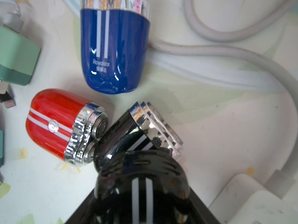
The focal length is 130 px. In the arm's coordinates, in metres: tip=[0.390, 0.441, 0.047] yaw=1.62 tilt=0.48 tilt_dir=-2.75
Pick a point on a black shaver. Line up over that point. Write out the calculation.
Black shaver: pixel (127, 135)
Spot straight below the gripper: (148, 169)
Offset right in the picture ≈ -0.012 m
Offset up in the picture ≈ 0.037 m
Picture right, in the arm's axes = (cos(yaw), sin(yaw)) = (cos(1.62), sin(1.62)) = (-0.049, 0.999)
Picture up, in the arm's axes = (-sin(yaw), cos(yaw)) = (-0.999, -0.049)
Move = offset right × picture right + offset up × picture up = -0.012 × (-0.049, 0.999) + 0.037 × (-0.999, -0.049) = (-0.036, -0.014) m
Target = tip + move = (0.390, 0.441) + (-0.036, -0.014) = (0.354, 0.427) m
Length of the move = √((-0.036)² + (-0.014)²) = 0.039 m
Lined up already (within 0.02 m)? 0.039 ≥ 0.02, so no
